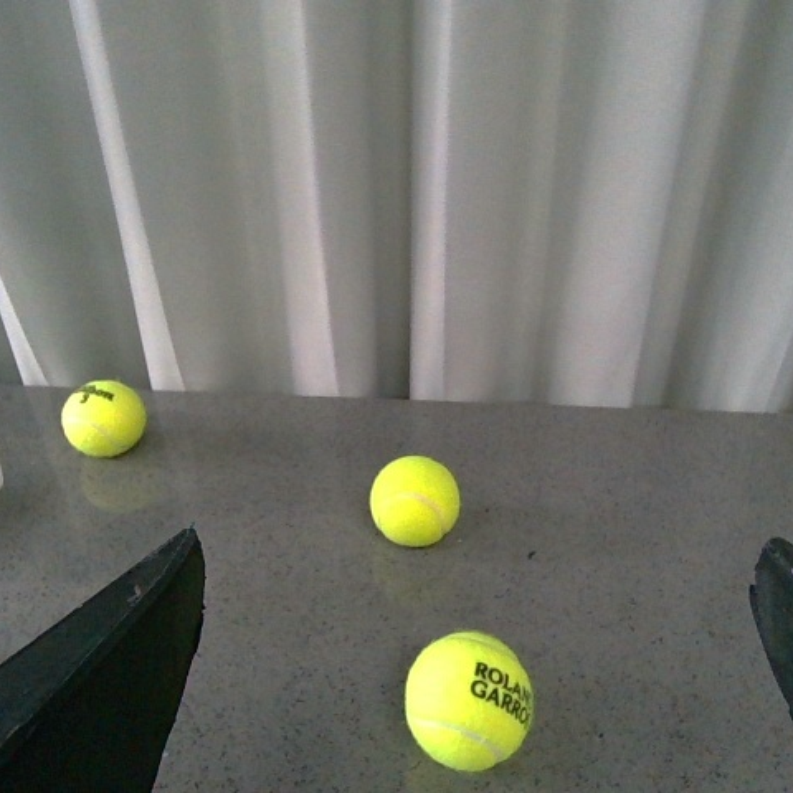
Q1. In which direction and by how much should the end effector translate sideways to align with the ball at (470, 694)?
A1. Right 2.0 cm

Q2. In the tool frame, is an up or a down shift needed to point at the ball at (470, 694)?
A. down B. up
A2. A

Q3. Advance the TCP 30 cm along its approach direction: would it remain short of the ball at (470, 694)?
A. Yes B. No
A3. B

